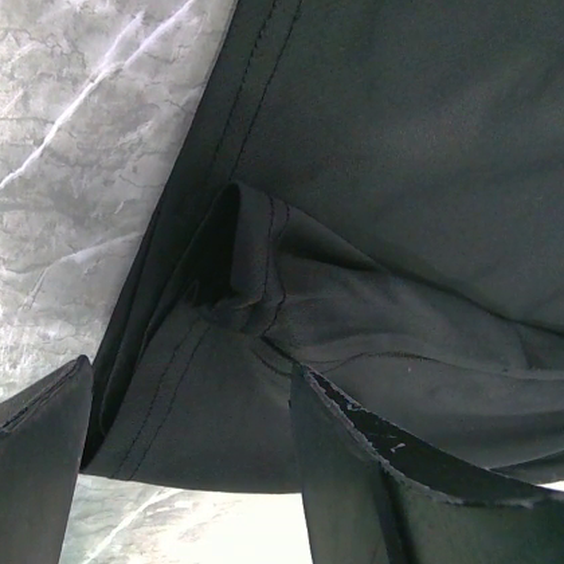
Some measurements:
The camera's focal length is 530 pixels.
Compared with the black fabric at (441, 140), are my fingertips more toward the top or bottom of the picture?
bottom
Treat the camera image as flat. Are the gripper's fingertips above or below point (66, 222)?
below
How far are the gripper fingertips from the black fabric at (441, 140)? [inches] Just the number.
4.2
